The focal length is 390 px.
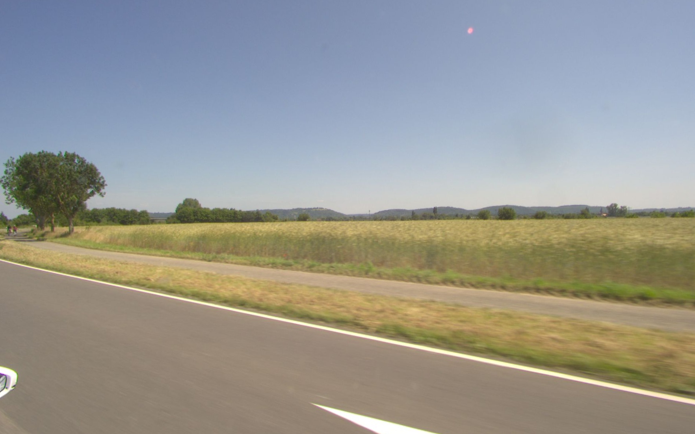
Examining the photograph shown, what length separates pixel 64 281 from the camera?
1088cm

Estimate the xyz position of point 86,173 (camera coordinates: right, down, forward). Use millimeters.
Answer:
(-30028, -4860, 45661)

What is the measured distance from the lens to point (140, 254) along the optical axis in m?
21.7

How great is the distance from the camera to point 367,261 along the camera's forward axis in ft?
47.1

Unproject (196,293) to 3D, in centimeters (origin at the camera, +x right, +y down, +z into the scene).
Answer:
(-338, 166, 873)

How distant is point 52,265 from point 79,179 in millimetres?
34542

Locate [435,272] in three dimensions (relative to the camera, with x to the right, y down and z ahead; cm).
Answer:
(272, 165, 1180)

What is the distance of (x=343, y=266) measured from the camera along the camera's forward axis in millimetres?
13608

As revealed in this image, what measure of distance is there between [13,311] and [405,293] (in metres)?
7.59

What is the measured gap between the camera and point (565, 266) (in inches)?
409

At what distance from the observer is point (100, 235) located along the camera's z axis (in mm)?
36776

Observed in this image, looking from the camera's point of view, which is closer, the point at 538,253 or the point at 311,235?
the point at 538,253

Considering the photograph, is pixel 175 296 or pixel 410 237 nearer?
pixel 175 296

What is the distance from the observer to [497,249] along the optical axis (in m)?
11.8

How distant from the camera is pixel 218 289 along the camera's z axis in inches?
360

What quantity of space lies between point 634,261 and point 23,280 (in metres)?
16.7

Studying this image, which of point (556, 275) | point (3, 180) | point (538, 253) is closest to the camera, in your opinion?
point (556, 275)

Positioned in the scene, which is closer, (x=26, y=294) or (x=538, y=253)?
(x=26, y=294)

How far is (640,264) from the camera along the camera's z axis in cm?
982

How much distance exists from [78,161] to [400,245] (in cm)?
4474

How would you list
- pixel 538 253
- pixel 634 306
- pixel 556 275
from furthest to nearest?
1. pixel 538 253
2. pixel 556 275
3. pixel 634 306

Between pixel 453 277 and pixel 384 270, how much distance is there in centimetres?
230

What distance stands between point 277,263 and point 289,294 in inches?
265
